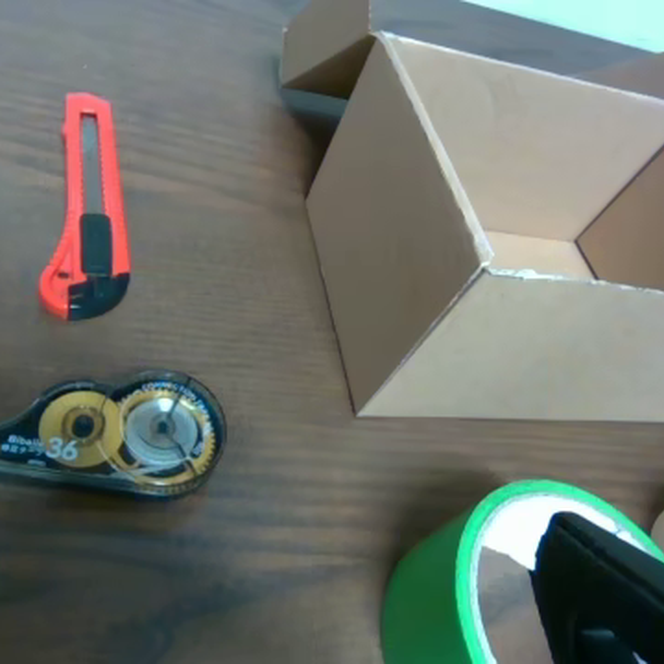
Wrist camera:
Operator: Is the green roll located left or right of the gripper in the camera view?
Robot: right
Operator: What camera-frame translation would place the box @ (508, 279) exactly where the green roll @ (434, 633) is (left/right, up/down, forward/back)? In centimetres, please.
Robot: left: 2.7 centimeters / down: 10.7 centimeters / back: 1.4 centimeters
